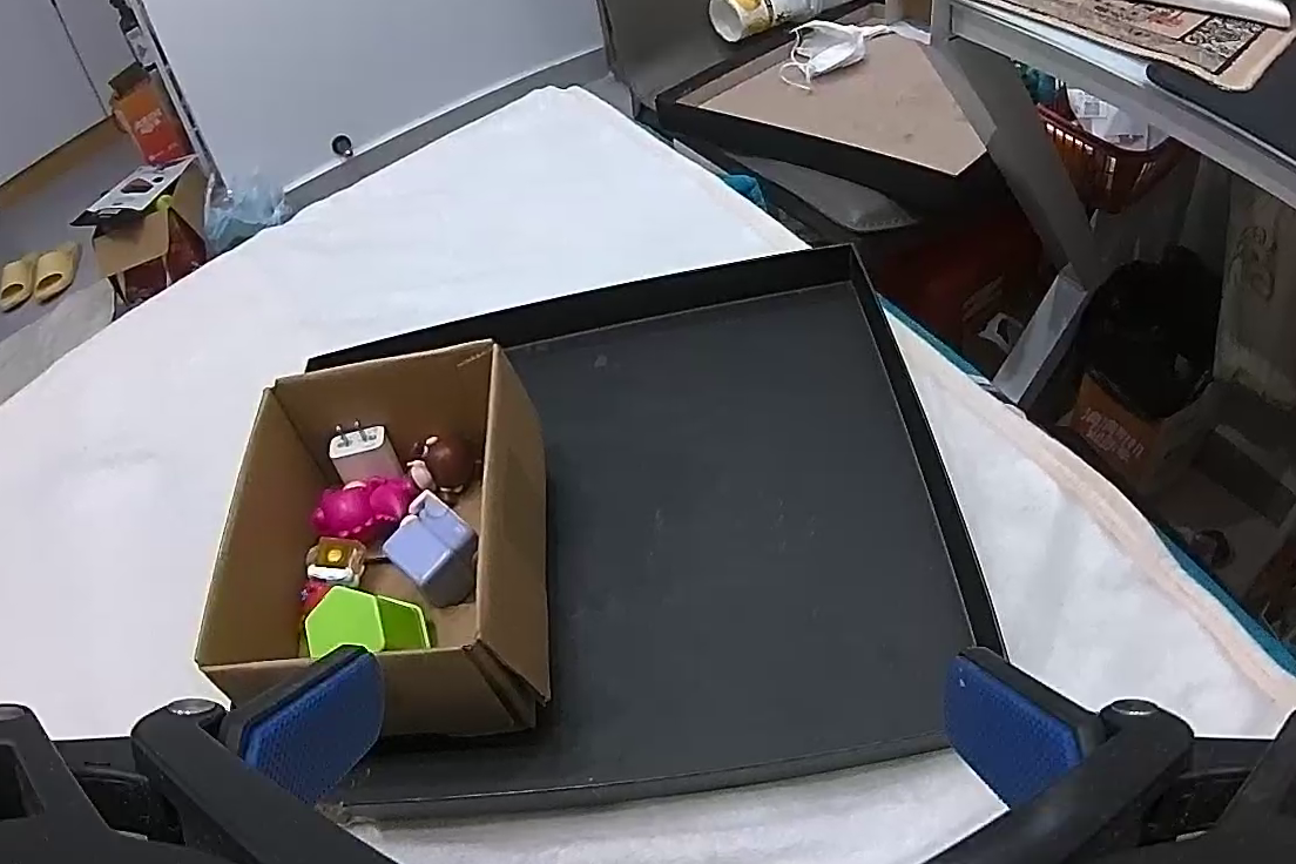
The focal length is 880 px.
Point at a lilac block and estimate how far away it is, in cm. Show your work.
Pixel: (432, 549)
Endpoints: (409, 580), (467, 522)
Apparent size = sqrt((467 - 409)^2 + (580 - 522)^2) = 82 px
Actual size ≈ 4.6 cm
Distance = focal length * actual size / apparent size = 880 * 4.6 / 82 = 49.4 cm
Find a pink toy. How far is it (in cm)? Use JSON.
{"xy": [358, 508], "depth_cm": 51.2}
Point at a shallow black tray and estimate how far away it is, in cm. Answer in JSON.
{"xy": [755, 514], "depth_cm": 51.7}
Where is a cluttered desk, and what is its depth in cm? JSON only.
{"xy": [1283, 56], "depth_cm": 37.1}
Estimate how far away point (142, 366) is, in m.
0.732
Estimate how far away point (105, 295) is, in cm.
169.7
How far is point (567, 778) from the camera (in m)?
0.424
